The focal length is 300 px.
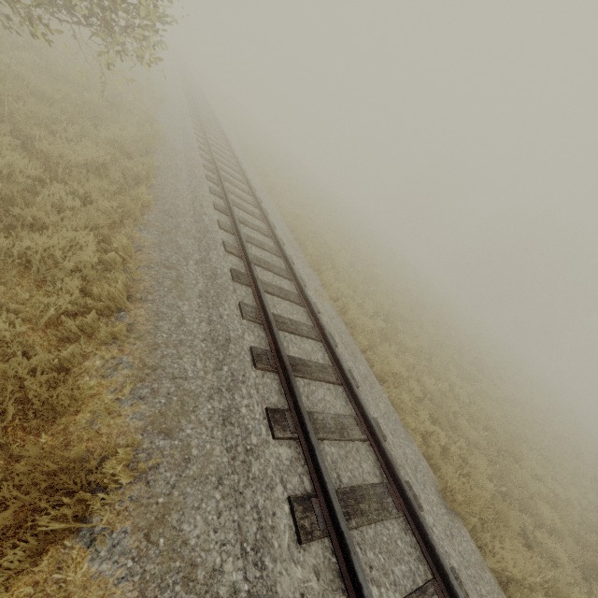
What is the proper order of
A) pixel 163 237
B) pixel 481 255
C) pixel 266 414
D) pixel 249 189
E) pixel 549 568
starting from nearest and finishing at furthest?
pixel 266 414
pixel 163 237
pixel 549 568
pixel 249 189
pixel 481 255

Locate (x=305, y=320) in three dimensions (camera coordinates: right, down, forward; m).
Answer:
(0.14, 0.49, 6.71)

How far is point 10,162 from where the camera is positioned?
4.74 metres

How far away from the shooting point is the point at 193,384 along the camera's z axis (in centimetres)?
379

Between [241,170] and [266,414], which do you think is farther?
[241,170]

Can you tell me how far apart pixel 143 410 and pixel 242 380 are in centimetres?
131

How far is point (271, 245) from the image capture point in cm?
900

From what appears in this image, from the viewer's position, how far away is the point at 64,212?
5023mm

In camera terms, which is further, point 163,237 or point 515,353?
point 515,353

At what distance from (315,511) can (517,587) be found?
465 centimetres

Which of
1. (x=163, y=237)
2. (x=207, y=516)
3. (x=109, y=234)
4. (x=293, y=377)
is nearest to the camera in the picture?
(x=207, y=516)

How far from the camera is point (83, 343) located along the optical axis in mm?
3758

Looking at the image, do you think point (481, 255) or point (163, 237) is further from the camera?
point (481, 255)

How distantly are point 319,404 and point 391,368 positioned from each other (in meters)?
3.81

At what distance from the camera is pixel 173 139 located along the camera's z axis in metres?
11.2

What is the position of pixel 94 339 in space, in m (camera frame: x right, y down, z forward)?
(-2.61, 0.52, 3.83)

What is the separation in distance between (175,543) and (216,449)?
0.92 m

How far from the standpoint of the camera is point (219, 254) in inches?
255

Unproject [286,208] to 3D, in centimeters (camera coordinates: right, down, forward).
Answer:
(-62, -446, 1478)

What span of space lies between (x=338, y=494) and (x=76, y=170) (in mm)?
7450

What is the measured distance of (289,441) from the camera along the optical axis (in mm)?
3879

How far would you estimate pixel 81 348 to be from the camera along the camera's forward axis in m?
3.69
